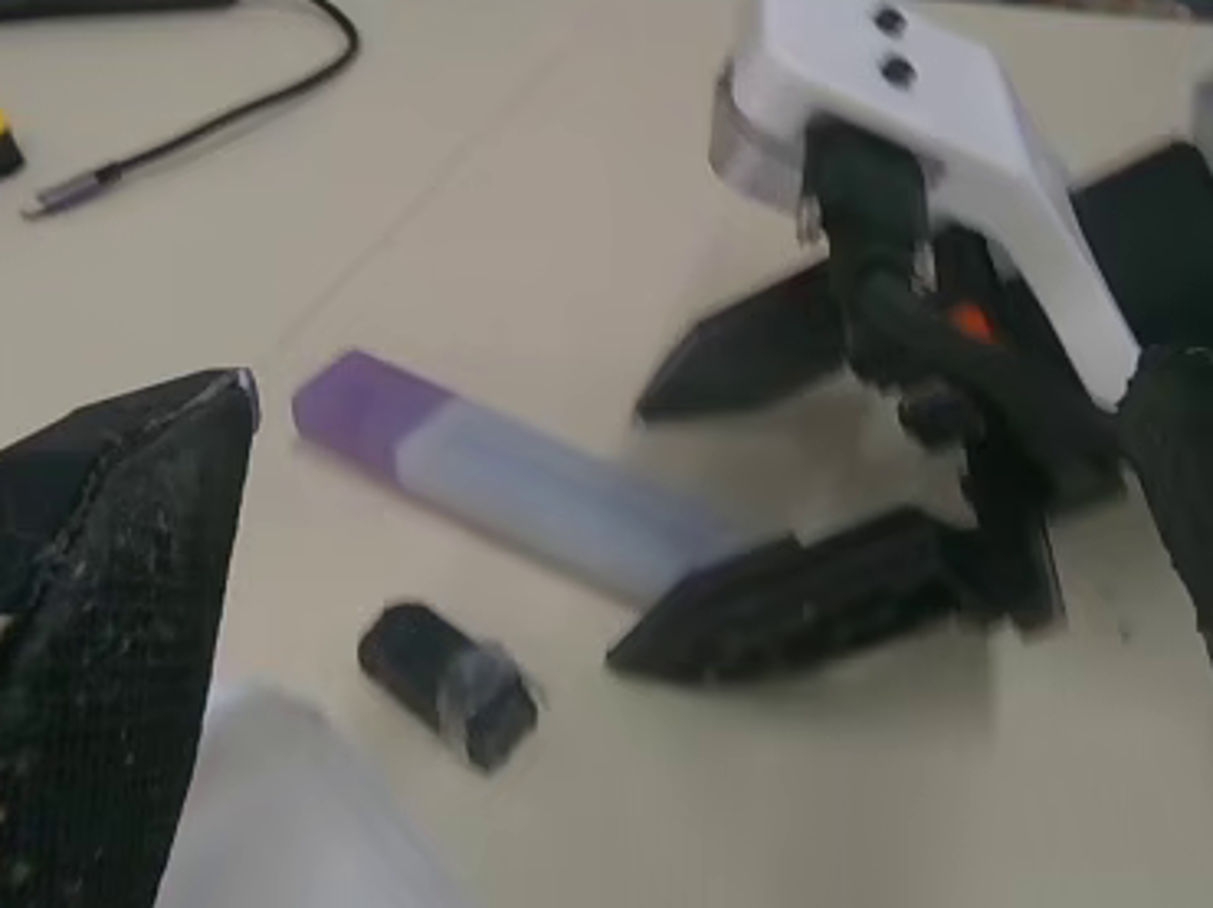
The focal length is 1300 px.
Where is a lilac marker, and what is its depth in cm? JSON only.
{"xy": [598, 522], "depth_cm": 27.8}
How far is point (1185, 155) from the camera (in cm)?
22.6
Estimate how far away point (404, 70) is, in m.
0.499
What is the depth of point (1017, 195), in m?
0.195
